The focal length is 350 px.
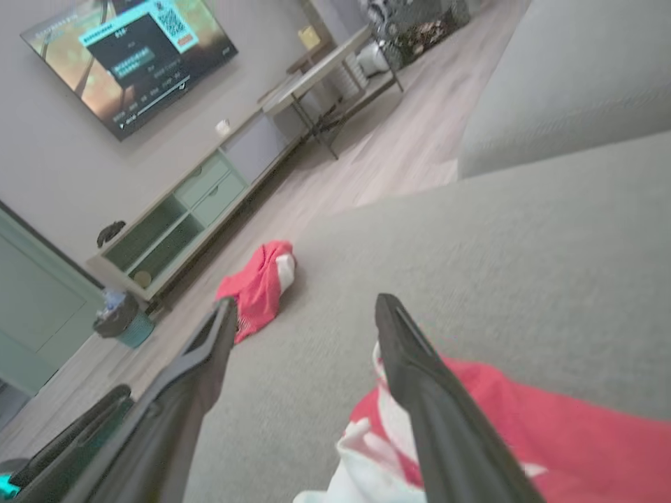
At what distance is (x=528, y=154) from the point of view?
0.483 meters

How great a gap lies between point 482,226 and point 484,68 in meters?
1.859

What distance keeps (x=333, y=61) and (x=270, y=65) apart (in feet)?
4.258

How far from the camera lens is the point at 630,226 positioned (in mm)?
222

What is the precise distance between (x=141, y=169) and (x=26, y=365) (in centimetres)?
160.3

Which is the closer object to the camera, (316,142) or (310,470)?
(310,470)

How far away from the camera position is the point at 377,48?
10.503 feet

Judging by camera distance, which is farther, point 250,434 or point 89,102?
point 89,102

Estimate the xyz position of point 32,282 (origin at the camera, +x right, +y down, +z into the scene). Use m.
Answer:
(-2.092, 0.206, 2.138)

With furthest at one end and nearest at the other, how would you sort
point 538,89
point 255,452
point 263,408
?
1. point 538,89
2. point 263,408
3. point 255,452

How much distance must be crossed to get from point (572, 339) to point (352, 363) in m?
0.143

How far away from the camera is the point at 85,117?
6.720ft

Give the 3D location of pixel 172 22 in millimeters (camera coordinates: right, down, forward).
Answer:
(-1129, -1594, 2376)

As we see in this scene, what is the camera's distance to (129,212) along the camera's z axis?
2.189 m

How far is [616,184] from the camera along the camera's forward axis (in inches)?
10.22

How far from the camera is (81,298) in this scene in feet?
7.704

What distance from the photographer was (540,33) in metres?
0.617

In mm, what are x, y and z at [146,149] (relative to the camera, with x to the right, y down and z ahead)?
(-1290, -702, 2281)

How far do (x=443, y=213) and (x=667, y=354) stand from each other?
0.738 feet

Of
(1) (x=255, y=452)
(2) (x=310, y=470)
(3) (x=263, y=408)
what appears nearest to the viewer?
(2) (x=310, y=470)

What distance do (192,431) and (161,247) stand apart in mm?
2178

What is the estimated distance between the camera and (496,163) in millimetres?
514

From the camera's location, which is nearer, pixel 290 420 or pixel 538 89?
pixel 290 420
